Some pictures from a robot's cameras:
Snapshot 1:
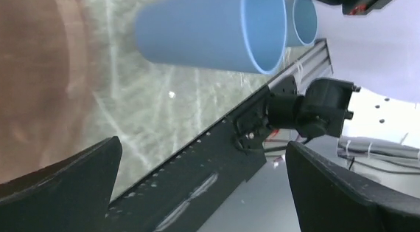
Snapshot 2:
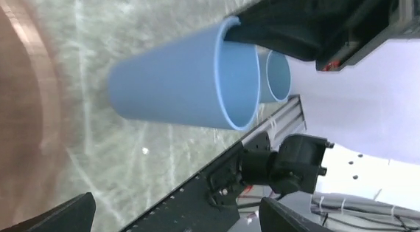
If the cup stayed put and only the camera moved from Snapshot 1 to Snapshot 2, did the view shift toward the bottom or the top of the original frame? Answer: the top
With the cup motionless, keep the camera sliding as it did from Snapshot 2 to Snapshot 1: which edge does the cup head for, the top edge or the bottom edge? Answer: the top edge
